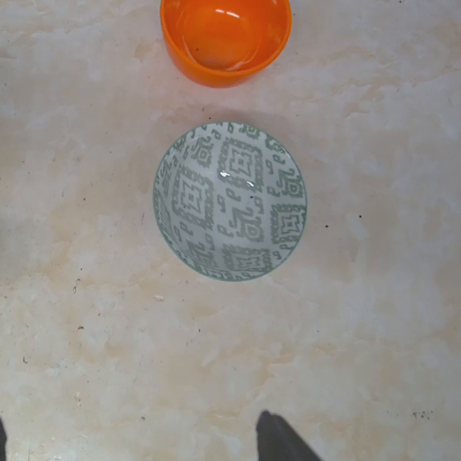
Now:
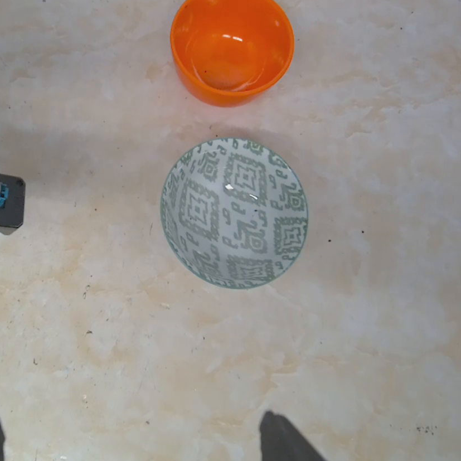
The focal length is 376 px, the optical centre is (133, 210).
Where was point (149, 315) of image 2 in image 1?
[142, 308]
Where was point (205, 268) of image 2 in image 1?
[201, 259]
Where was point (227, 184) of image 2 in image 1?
[222, 170]
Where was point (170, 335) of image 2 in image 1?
[165, 328]
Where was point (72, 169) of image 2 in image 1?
[58, 157]
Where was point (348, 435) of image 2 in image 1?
[345, 422]
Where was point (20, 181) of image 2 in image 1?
moved
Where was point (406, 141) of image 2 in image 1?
[405, 121]
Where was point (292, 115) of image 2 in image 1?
[288, 95]
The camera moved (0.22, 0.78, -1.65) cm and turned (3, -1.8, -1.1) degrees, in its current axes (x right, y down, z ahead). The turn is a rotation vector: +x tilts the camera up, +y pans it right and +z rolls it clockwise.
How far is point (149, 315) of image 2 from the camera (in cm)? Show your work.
Match in image 1: (142, 308)
Lens distortion: small, but non-square pixels can throw off triangulation
Depth by eye ≈ 32.5 cm
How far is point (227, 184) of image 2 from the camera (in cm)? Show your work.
Match in image 1: (222, 170)
Lens distortion: small
Corrected for the turn = (222, 170) rotated by (-3, 1.8, 1.1) degrees = (235, 191)
Shift in x = 235 - 227 = 8 px, too small to triangulate
Depth by eye ≈ 32.6 cm
